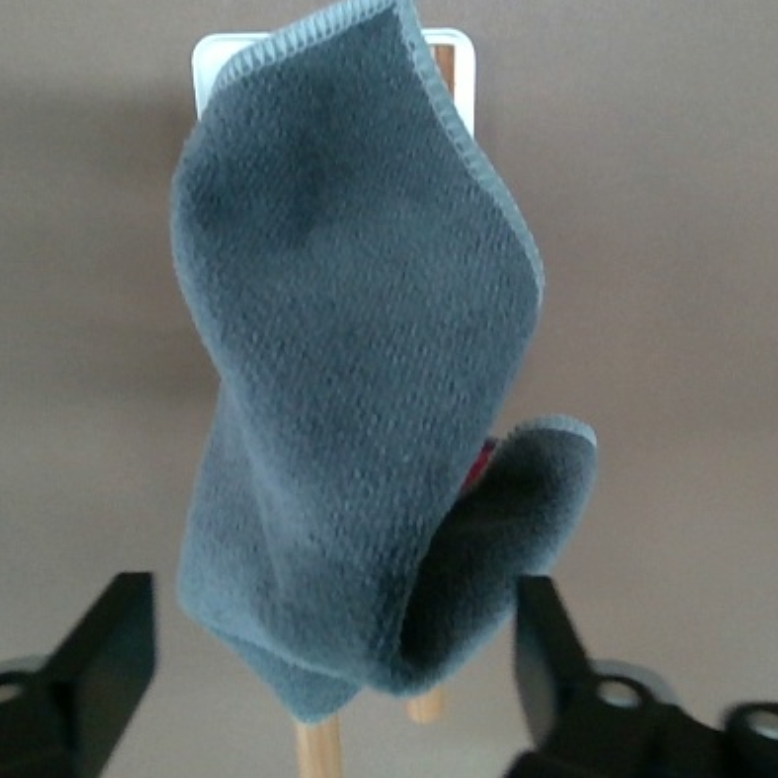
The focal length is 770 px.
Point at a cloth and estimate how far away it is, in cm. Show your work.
Location: (340, 344)
Edges: (245, 49), (437, 682)
Span in the image = √((437 − 245)² + (682 − 49)²) = 661 px
Physical span ≈ 13.9 cm
Depth = focal length × physical span / span in the image = 770 × 13.9 / 661 = 16.2 cm
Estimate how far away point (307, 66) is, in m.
0.164
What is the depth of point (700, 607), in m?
0.411
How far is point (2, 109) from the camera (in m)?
0.285
